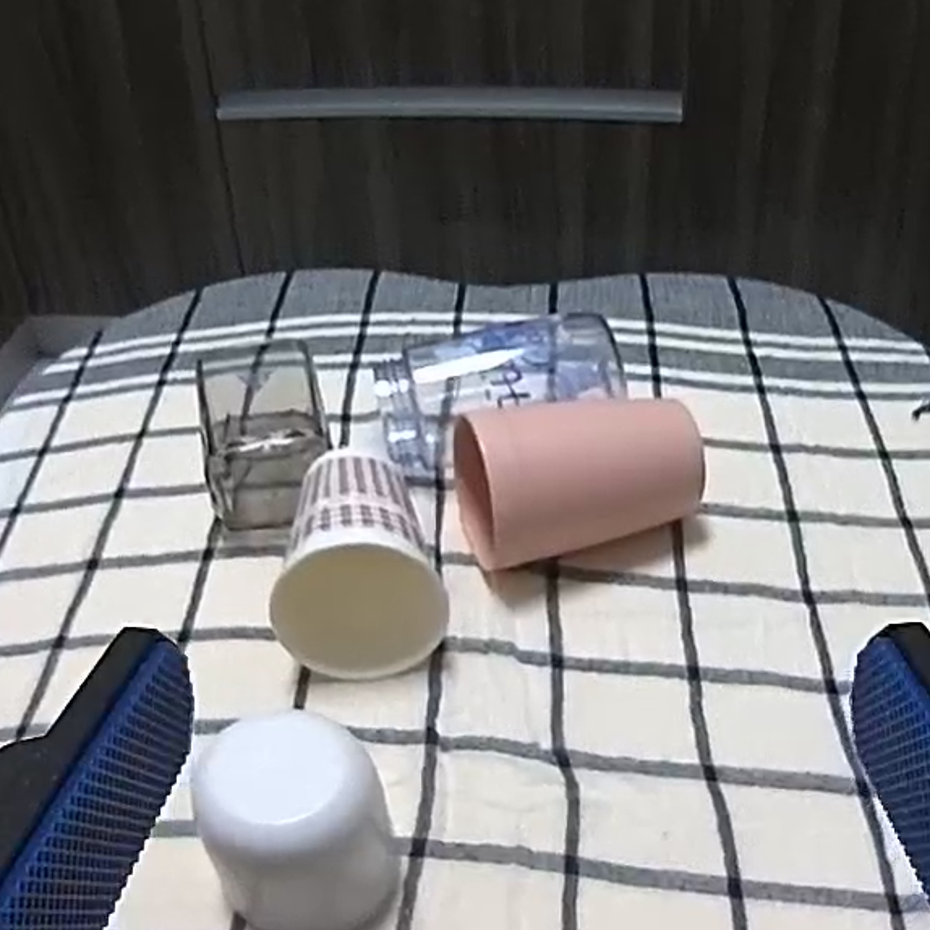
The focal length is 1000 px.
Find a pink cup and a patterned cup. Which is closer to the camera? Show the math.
Pink cup: at (580, 477), depth ~ 43.4 cm
Patterned cup: at (357, 577), depth ~ 38.6 cm
Compare the depths: 38.6 < 43.4
Answer: patterned cup
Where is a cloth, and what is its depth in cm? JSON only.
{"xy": [669, 801], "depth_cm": 35.4}
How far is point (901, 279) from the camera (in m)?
1.245
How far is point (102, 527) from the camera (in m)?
0.484
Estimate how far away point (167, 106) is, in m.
1.223
